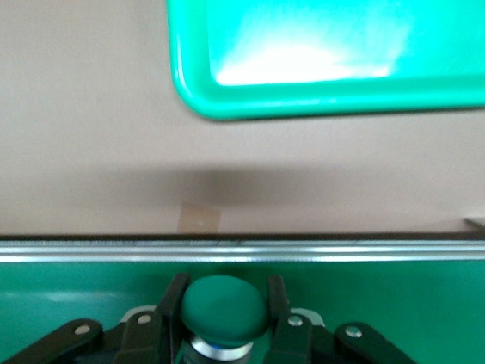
the green button at (224, 311) span across ... 3.3 cm
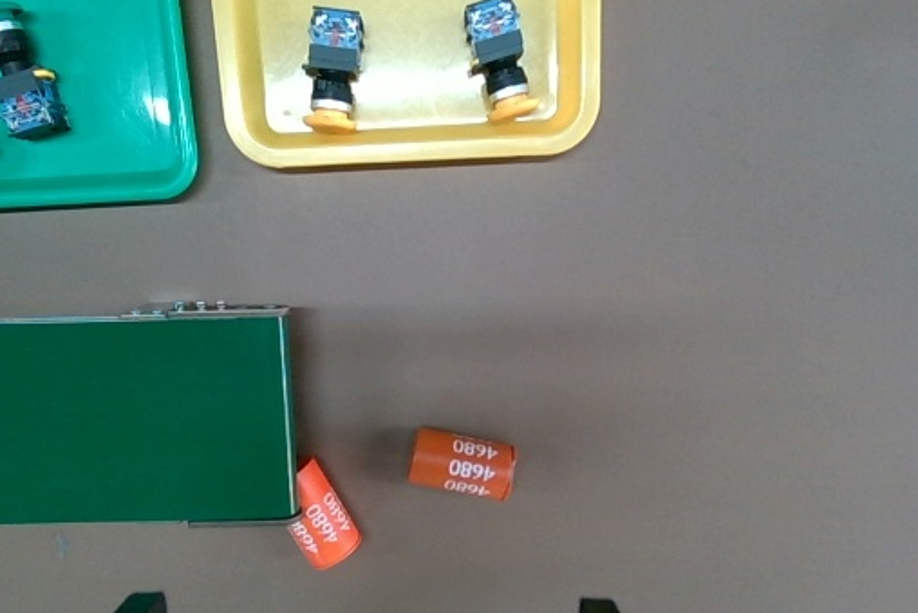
the orange cylinder at (450, 462) span across ... 4.5 cm
